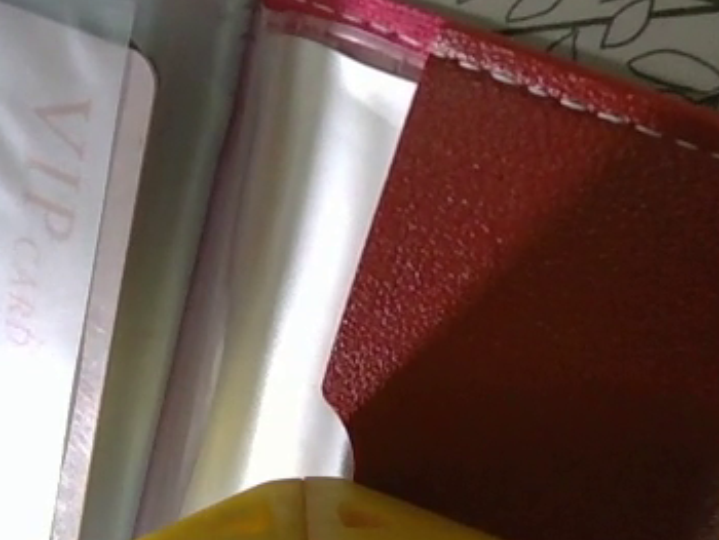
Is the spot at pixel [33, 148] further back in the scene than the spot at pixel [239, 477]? No.
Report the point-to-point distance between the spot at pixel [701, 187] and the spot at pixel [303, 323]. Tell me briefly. Roughly 4.0 centimeters.
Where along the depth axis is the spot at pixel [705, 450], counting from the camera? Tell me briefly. Estimated at 7.6 centimeters.
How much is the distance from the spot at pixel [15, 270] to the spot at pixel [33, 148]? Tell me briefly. Roughly 1.4 centimeters.
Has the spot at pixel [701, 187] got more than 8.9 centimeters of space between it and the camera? No.
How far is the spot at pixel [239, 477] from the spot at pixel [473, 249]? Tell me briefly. 4.2 centimeters
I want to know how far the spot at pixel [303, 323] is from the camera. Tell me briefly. I'd estimate 8.5 centimeters.
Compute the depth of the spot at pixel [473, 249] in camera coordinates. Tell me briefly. Roughly 7.5 centimeters.
